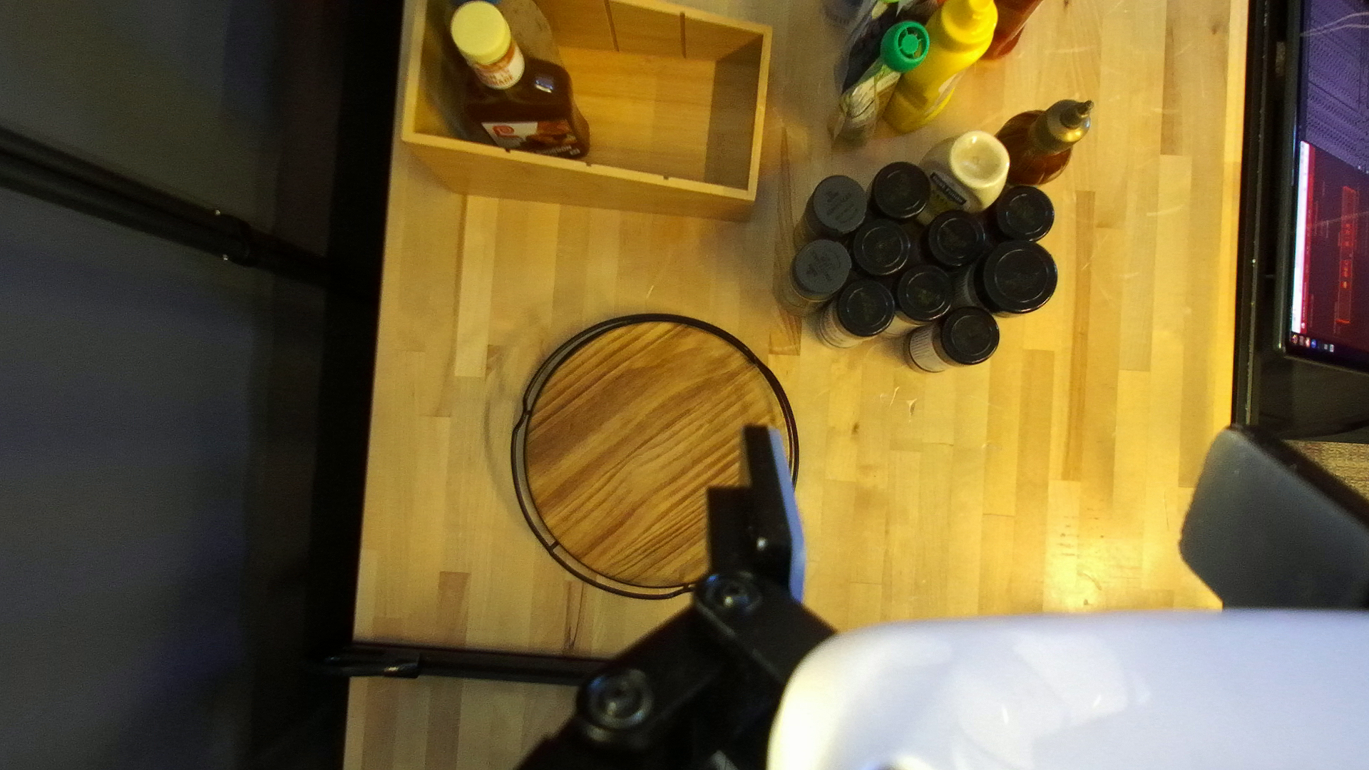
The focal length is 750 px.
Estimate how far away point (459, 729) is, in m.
0.67
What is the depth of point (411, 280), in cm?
68.0
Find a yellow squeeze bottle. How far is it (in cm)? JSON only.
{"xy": [929, 84], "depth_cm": 58.8}
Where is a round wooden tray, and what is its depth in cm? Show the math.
Position in the image: (644, 396)
Edges: (548, 550), (740, 341)
Apparent size = √((740 - 548)² + (550 - 341)²) = 284 px
Actual size ≈ 24.5 cm
Distance from the camera = focal length × actual size / apparent size = 750 × 24.5 / 284 = 64.7 cm
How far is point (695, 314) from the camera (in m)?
0.67
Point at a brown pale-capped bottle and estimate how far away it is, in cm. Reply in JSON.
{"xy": [1038, 135], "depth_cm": 53.6}
